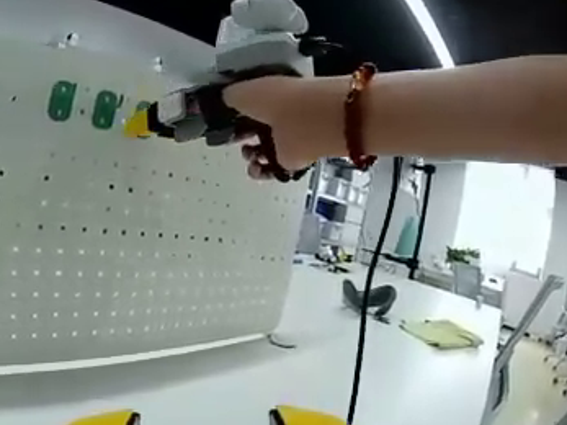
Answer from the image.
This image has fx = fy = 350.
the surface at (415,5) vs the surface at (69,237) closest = The surface at (69,237).
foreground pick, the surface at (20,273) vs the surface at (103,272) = The surface at (20,273).
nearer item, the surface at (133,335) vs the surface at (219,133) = The surface at (219,133).
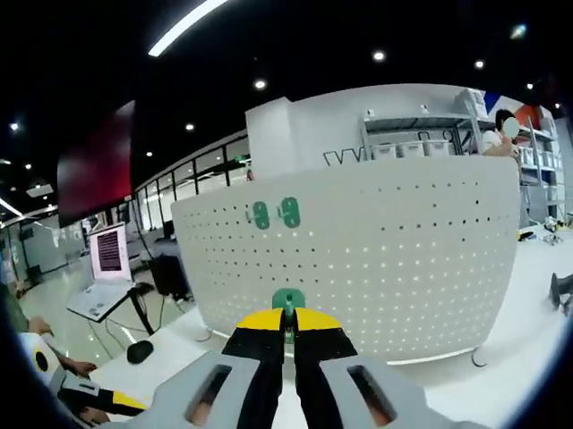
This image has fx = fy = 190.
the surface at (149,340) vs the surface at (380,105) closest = The surface at (149,340).
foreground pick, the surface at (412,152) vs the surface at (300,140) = The surface at (412,152).
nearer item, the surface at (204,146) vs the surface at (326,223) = The surface at (326,223).
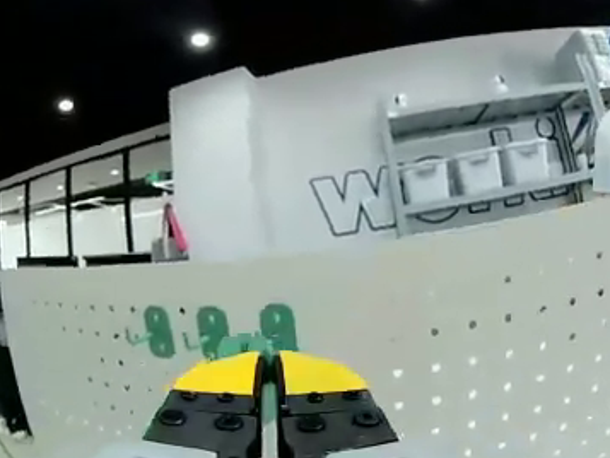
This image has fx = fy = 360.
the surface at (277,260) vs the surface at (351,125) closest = The surface at (277,260).
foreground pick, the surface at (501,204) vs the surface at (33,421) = The surface at (33,421).
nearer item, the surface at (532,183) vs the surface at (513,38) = The surface at (532,183).
